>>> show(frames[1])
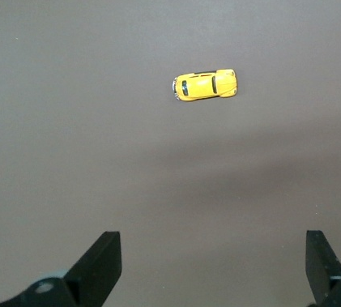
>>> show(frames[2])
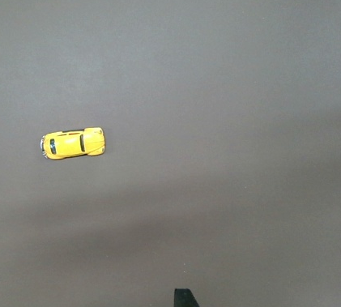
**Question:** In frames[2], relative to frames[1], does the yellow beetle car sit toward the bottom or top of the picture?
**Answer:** Bottom.

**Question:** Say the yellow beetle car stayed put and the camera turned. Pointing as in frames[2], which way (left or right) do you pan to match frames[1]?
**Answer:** Left.

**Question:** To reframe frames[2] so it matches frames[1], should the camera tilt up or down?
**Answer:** Down.

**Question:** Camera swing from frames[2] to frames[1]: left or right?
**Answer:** Left.

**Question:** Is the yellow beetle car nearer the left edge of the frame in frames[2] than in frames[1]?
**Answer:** Yes.

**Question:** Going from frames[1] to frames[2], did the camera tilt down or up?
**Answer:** Up.

